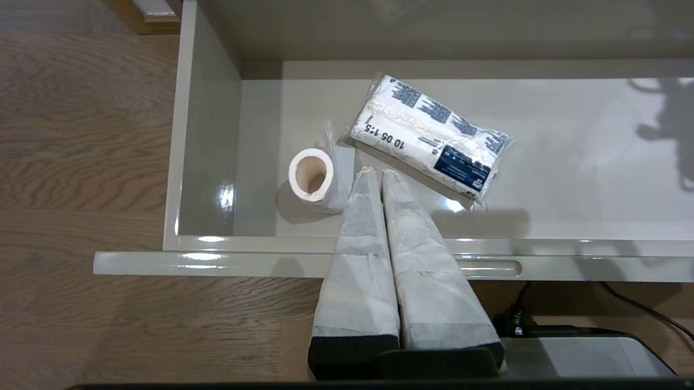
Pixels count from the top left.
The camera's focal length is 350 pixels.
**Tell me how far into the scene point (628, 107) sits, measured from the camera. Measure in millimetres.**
508 millimetres.

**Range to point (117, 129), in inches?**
37.4 inches.

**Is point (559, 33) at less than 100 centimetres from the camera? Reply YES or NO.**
YES.

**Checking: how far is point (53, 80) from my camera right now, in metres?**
0.978 metres.

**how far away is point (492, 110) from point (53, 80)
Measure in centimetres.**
114.4 centimetres.

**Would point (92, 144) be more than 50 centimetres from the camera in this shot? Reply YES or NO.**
YES.

